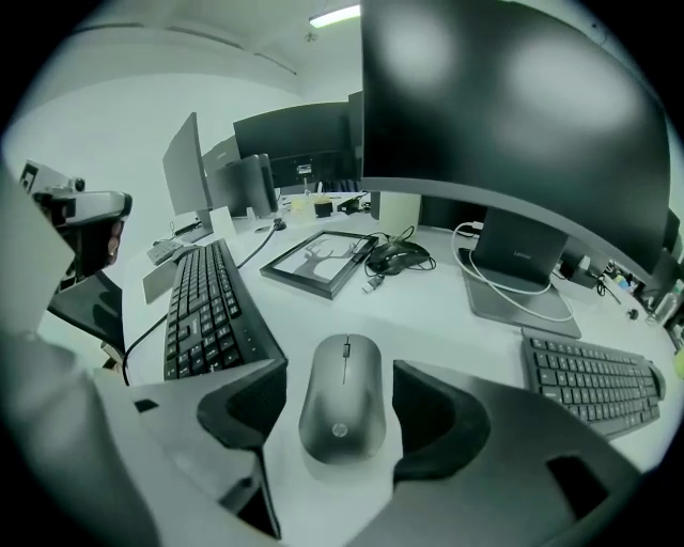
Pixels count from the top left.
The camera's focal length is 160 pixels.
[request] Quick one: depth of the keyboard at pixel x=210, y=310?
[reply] Somewhere near 17.7 centimeters.
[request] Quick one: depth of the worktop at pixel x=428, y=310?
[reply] Somewhere near 18.5 centimeters.
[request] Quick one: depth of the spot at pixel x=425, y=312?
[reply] Somewhere near 18.3 centimeters.
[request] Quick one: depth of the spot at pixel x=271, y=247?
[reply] Somewhere near 36.8 centimeters.
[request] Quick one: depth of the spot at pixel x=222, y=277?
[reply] Somewhere near 23.2 centimeters.
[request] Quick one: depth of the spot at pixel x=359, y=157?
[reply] Somewhere near 55.0 centimeters.
